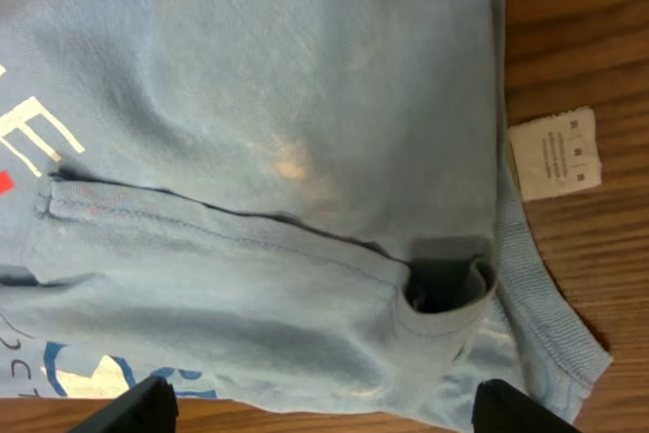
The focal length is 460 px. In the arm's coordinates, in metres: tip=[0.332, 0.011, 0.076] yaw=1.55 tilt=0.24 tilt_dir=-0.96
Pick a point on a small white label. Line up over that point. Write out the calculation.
Small white label: pixel (555, 140)
Where the gripper would land: (363, 232)
Gap right in the image ≈ 0.054 m
Gap up in the image ≈ 0.031 m
Image right, in the arm's axes = (cos(yaw), sin(yaw)) = (cos(1.55), sin(1.55)) = (0.021, 1.000)
Image up, in the arm's axes = (-sin(yaw), cos(yaw)) = (-1.000, 0.021)
Move = gap right × image right + gap up × image up = 0.054 × (0.021, 1.000) + 0.031 × (-1.000, 0.021) = (-0.030, 0.055) m
Goal = tip + move = (0.332, 0.011) + (-0.030, 0.055) = (0.302, 0.066) m
Distance to move = √((-0.030)² + 0.055²) = 0.063 m
Lined up before moving (within 0.02 m)? 0.063 ≥ 0.02, so no
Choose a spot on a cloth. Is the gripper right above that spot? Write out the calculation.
Cloth: pixel (196, 202)
Where the gripper would land: (363, 232)
Gap right in the image ≈ -0.059 m
Gap up in the image ≈ 0.003 m
Image right, in the arm's axes = (cos(yaw), sin(yaw)) = (cos(1.55), sin(1.55)) = (0.021, 1.000)
Image up, in the arm's axes = (-sin(yaw), cos(yaw)) = (-1.000, 0.021)
Move = gap right × image right + gap up × image up = -0.059 × (0.021, 1.000) + 0.003 × (-1.000, 0.021) = (-0.004, -0.059) m
Goal = tip + move = (0.332, 0.011) + (-0.004, -0.059) = (0.328, -0.048) m
Distance to move = √((-0.004)² + (-0.059)²) = 0.059 m
Lined up (within 0.02 m)? 0.059 ≥ 0.02, so no
